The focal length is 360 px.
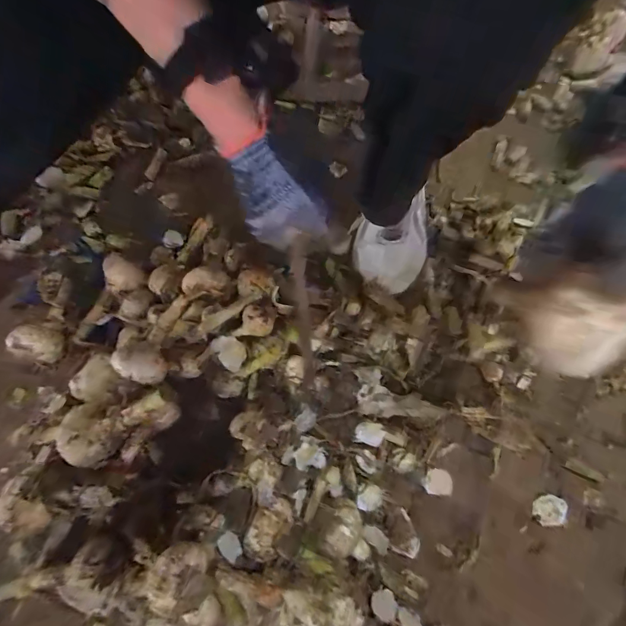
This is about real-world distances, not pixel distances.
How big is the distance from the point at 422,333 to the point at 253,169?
294 mm

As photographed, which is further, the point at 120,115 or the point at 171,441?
the point at 120,115

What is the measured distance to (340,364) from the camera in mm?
451

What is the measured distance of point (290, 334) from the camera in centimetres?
42.4

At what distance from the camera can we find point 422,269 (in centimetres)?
48.6

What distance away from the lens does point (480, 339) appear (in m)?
0.459

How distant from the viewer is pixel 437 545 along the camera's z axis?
40.8cm

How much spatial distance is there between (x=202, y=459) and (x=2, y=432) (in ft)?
0.794

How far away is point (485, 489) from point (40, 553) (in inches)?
19.85

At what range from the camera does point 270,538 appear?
356 millimetres

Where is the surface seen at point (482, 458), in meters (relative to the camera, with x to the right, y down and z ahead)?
(0.205, 0.177, 0.436)

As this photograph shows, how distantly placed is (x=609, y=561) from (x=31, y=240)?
831 millimetres

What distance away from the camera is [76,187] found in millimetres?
516

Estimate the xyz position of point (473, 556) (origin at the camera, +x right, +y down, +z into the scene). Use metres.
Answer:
(0.181, 0.275, 0.406)

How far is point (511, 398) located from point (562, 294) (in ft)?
0.847

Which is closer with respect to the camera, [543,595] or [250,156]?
[250,156]

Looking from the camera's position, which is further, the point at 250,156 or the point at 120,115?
the point at 120,115

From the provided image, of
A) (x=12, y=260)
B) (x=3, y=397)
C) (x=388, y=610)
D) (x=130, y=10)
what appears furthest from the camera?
(x=12, y=260)

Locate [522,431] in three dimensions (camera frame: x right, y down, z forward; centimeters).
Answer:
(26.0, 14.7, 44.6)

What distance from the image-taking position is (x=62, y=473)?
369mm

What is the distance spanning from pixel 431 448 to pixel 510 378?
0.138 meters

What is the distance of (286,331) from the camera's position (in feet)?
1.389

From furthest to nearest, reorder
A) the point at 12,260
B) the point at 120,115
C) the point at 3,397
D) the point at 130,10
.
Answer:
the point at 120,115 → the point at 12,260 → the point at 3,397 → the point at 130,10
